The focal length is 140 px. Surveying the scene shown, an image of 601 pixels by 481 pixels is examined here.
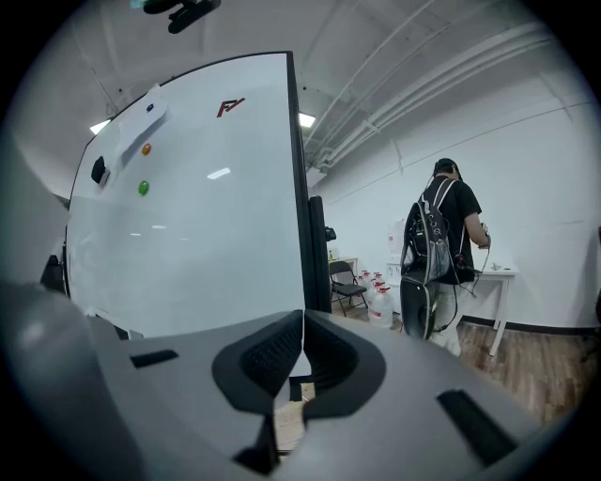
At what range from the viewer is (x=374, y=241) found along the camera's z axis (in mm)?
2466

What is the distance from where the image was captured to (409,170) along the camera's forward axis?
174.1 cm

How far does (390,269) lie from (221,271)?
2.240 meters

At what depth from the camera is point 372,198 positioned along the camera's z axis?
246.4 centimetres

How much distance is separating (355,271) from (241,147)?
3077mm

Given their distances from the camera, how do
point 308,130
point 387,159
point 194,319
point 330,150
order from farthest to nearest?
point 330,150, point 308,130, point 387,159, point 194,319

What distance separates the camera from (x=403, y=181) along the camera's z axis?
1.874 metres

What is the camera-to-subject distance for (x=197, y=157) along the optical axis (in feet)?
0.719

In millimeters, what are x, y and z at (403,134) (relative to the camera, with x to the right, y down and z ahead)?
(1646, -1724, 1702)

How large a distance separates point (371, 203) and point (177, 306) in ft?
9.435

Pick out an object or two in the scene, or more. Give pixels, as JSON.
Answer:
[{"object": "white table", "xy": [500, 273]}]

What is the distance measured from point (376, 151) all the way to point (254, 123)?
113.84 inches

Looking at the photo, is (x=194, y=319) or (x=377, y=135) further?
(x=377, y=135)

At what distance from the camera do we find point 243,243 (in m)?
0.217

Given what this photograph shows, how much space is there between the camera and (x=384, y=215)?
7.359 ft

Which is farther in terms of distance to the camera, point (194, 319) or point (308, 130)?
point (308, 130)

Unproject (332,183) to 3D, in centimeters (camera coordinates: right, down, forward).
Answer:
(79.0, -147.4, 350.1)

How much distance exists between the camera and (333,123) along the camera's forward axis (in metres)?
2.348
